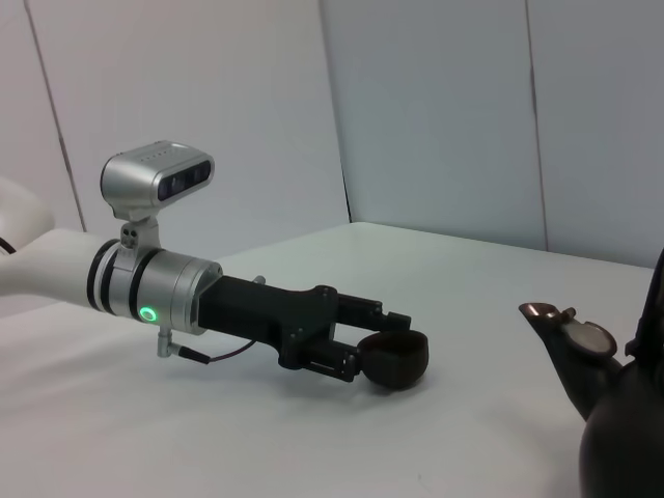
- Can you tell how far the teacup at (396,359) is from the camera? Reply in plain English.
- The photo places the teacup at (396,359) at a depth of 43.2 centimeters.
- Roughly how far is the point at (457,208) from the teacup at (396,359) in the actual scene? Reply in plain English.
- Between the point at (457,208) and the teacup at (396,359), the distance is 43.1 centimeters.
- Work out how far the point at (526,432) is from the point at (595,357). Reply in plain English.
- The point at (595,357) lies at a distance from the point at (526,432) of about 10.9 centimeters.
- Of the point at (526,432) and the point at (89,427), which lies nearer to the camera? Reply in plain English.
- Comparing how far the point at (526,432) and the point at (89,427) are from the camera, the nearer is the point at (526,432).
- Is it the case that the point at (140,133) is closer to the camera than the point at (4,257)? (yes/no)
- No.
